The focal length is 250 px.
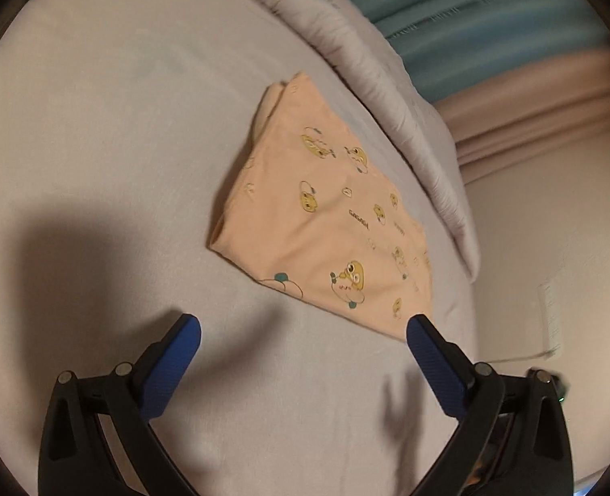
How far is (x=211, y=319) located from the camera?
110 mm

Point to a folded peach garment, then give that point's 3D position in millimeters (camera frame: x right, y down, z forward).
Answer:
[326, 224], at (17, -18, 190)

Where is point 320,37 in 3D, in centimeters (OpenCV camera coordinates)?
(2.5, -35.0, 30.5)

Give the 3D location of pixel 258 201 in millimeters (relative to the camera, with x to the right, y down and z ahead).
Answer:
(-28, -28, 146)

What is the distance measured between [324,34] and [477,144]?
3.991 ft

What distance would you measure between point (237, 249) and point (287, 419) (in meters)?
0.103

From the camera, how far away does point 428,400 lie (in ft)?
0.938

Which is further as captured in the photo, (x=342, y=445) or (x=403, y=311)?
(x=403, y=311)

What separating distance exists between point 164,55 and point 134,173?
0.106 metres

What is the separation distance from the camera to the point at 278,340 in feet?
0.448

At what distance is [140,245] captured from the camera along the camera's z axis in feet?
0.311

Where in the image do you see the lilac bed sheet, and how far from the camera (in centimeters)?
(104, 144), 8.5 centimeters

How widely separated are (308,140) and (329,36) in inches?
11.09

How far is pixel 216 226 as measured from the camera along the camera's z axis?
5.04 inches

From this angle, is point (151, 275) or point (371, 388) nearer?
point (151, 275)

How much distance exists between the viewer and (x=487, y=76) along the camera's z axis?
2.455 feet

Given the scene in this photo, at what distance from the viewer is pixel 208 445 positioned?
0.274 feet

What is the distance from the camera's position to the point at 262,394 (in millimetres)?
116

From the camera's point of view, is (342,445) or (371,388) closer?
(342,445)

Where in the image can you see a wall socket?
(548, 305)
